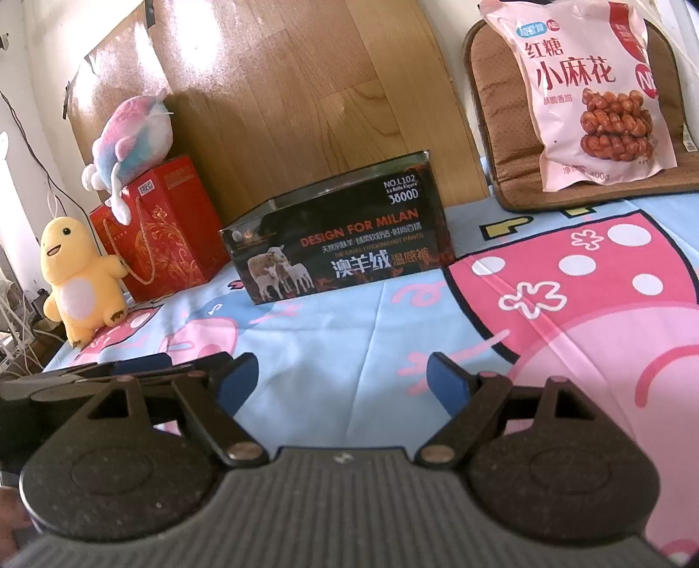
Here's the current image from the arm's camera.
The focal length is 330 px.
Point (604, 266) is less than 10 cm from camera, true? Return a boolean.
false

Point (78, 245) is less than 17 cm from camera, true? Return a boolean.
false

Point (218, 303) is less than 17 cm from camera, true? Return a boolean.
false

